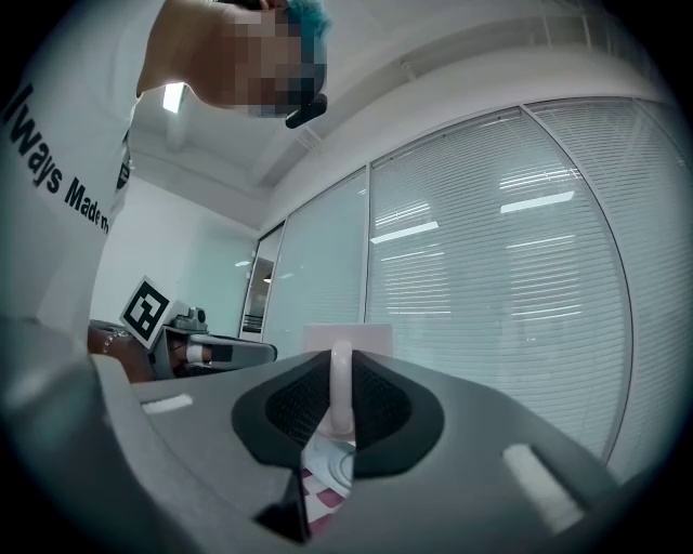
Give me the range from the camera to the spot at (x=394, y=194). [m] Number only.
0.88
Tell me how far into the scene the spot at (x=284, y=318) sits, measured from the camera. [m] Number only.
1.25
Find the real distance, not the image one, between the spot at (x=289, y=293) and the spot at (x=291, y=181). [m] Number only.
1.78
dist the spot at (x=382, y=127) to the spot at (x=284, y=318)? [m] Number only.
1.84
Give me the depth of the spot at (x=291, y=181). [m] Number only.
2.14
